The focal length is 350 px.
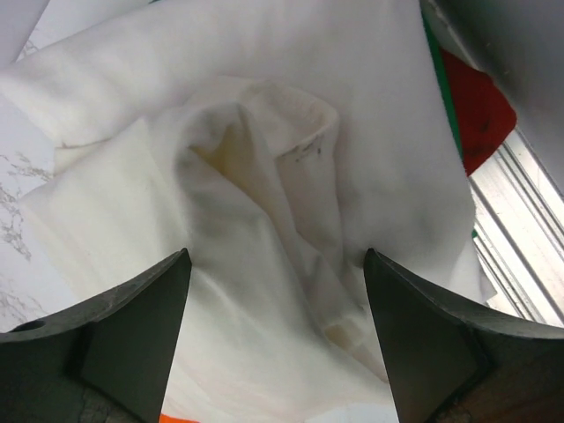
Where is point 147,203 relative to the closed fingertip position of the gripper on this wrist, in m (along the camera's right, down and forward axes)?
(-0.056, -0.025, 0.001)

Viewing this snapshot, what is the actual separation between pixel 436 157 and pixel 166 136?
0.098m

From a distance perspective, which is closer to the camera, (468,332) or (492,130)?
(468,332)

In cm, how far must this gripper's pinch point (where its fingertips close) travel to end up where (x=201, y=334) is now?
5.2

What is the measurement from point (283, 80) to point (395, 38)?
0.048m

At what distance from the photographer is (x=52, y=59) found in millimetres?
194

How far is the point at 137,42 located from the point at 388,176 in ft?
0.458

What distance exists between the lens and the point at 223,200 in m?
0.123

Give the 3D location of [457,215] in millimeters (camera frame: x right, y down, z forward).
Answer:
(67, 1, 130)

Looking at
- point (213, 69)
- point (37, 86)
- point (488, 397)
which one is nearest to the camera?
point (488, 397)

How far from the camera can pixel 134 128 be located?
5.54 inches

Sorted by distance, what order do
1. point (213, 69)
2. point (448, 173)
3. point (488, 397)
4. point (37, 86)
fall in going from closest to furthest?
point (488, 397), point (448, 173), point (213, 69), point (37, 86)

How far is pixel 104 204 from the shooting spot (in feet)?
0.551

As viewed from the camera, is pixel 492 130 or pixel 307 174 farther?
pixel 492 130

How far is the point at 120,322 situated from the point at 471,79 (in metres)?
0.184

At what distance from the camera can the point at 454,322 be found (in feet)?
0.245

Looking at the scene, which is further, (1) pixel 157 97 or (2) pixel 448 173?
(1) pixel 157 97

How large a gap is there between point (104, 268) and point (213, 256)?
0.096 m

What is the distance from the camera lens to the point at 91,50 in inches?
7.15

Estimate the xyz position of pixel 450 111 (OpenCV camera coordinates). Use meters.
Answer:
(0.083, -0.049, 0.166)

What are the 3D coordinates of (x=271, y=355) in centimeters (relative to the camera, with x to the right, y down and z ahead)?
(-0.4, 6.1, 14.7)

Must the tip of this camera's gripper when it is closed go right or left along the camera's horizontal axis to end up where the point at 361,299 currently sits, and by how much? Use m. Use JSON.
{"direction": "right", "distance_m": 0.037}

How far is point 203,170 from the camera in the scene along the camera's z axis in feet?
0.398

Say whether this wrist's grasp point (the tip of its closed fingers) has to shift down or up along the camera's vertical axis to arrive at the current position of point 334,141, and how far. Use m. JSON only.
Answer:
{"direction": "up", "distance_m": 0.049}

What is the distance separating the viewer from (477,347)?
0.065 metres

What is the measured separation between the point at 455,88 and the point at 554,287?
13.4 centimetres

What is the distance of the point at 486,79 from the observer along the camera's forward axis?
0.169 metres
